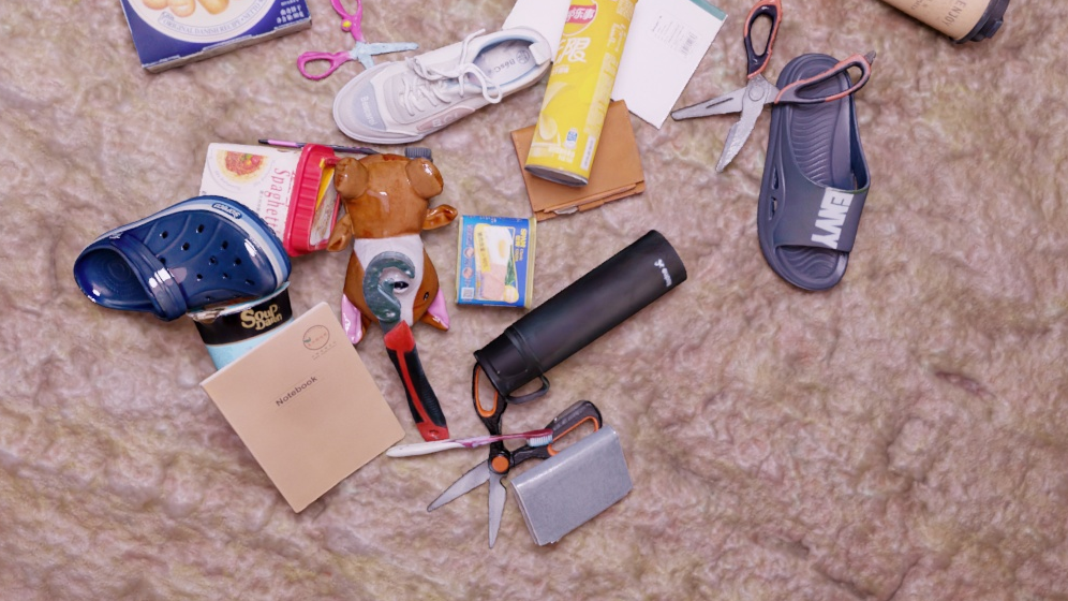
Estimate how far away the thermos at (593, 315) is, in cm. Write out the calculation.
Edge pixels: (487, 377), (675, 249)
Real span parallel to the image plane: about 25.0 cm
Span in the image = sqrt((675 - 487)^2 + (377 - 249)^2) = 227 px
Focal length: about 980 px
Depth = focal length * real span / span in the image = 980 * 25.0 / 227 = 107.9 cm
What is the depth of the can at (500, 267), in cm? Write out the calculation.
Edge pixels: (495, 216), (495, 306)
Real span parallel to the image plane: about 9.9 cm
Span in the image = 306 - 216 = 90 px
Depth = focal length * real span / span in the image = 980 * 9.9 / 90 = 107.8 cm
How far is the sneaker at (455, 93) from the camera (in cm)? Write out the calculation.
Edge pixels: (334, 122), (552, 50)
Real span parallel to the image plane: about 23.9 cm
Span in the image = sqrt((552 - 334)^2 + (122 - 50)^2) = 230 px
Depth = focal length * real span / span in the image = 980 * 23.9 / 230 = 101.8 cm
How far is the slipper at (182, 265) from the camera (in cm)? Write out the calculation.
Edge pixels: (78, 286), (275, 235)
Real span parallel to the image plane: about 20.2 cm
Span in the image = sqrt((275 - 78)^2 + (286 - 235)^2) = 203 px
Depth = focal length * real span / span in the image = 980 * 20.2 / 203 = 97.5 cm
